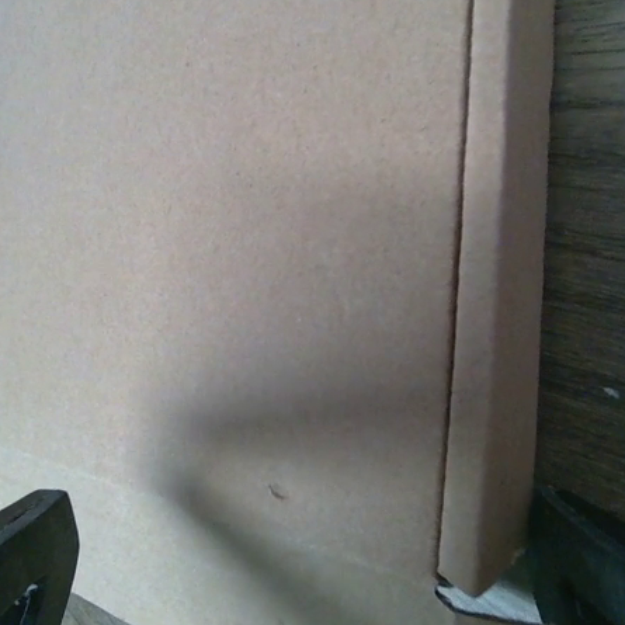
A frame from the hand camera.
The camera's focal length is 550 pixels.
- Is the shallow brown cardboard box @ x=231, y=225 left or right of the robot hand?
- Left
- how far is the shallow brown cardboard box off the gripper line vertically in the hand cam
(Unit: inches)
- Up 1.8 in
- Along the approach direction, how far must the gripper still advance to reach the shallow brown cardboard box (inches)?
- Approx. 1.1 in
